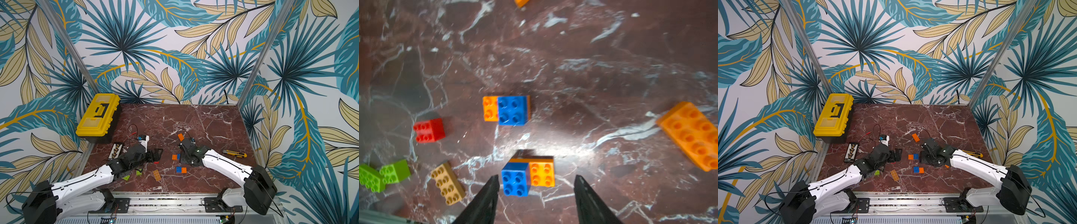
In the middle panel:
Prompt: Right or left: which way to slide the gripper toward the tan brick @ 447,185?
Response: Left.

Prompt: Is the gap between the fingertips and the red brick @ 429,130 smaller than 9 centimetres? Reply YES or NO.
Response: NO.

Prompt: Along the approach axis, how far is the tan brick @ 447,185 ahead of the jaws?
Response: 7.2 centimetres.

